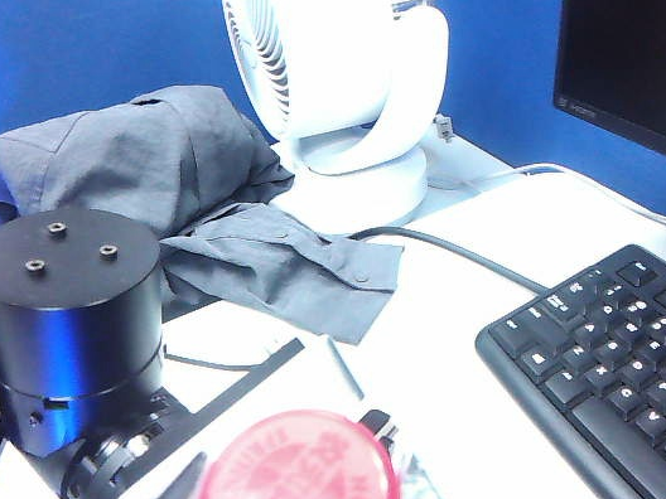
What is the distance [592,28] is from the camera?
34.0 centimetres

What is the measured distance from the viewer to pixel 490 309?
43.1 cm

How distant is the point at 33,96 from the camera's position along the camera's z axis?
0.587 metres

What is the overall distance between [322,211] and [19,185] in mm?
256

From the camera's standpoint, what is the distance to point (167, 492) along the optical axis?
87mm

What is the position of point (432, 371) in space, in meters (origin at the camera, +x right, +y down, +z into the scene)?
(0.068, 0.084, 0.393)

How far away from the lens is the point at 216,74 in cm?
66.0

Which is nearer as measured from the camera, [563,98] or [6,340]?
[6,340]

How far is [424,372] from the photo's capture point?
1.288 ft

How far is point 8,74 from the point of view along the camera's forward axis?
0.567 metres

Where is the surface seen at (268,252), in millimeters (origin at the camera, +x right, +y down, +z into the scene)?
(-51, 2, 452)

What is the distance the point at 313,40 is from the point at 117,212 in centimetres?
20.5

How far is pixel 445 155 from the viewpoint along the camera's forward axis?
72.1cm

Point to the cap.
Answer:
[297, 478]

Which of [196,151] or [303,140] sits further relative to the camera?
[303,140]

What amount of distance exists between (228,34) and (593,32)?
38.3 cm

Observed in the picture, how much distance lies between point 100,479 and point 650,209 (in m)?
0.504

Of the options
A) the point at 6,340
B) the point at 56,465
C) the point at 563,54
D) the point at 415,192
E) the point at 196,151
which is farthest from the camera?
the point at 415,192
